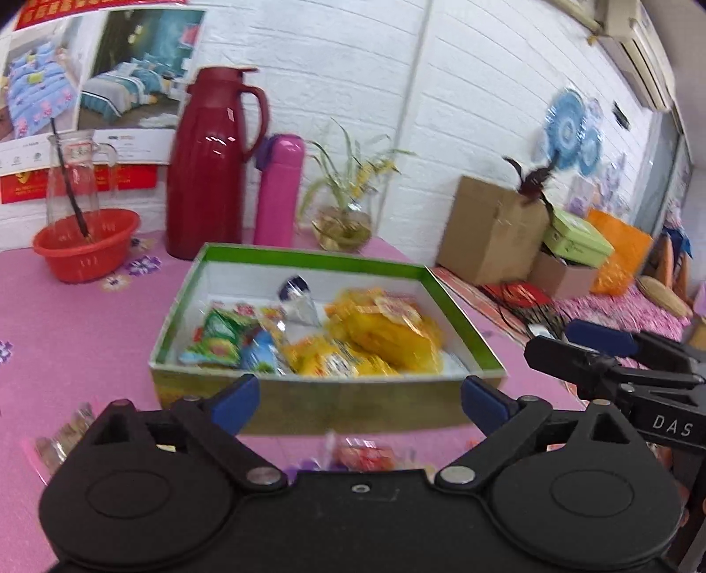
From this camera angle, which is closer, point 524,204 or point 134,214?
point 134,214

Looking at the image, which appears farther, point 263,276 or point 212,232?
point 212,232

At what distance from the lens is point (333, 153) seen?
1.956 ft

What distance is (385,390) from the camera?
0.226 m

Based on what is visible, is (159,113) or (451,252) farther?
(451,252)

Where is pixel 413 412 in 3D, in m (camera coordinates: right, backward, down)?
(0.041, -0.249, 0.088)

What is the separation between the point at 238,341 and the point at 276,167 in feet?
0.905

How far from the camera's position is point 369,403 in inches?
9.11

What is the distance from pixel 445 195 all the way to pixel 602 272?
2.326ft

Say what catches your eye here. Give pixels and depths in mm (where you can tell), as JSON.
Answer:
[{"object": "green-rimmed cardboard box", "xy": [309, 258], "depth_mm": 382}, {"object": "yellow packet", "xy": [388, 329], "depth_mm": 260}, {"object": "red thermos", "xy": [210, 163], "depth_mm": 403}, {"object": "glass jug", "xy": [86, 187]}, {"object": "pink bottle", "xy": [278, 190], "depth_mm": 434}, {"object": "blue packet", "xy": [263, 353], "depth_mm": 235}]

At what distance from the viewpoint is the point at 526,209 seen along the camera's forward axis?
0.717m

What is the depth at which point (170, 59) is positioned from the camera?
0.345m

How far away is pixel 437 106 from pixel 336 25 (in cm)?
29.4

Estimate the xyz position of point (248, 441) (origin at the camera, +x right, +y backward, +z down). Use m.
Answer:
(-0.086, -0.225, 0.107)

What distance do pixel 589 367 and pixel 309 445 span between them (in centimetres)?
20.1

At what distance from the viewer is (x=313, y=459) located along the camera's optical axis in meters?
0.226

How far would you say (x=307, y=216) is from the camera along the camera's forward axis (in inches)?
24.58

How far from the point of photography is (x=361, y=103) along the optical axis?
0.562 meters
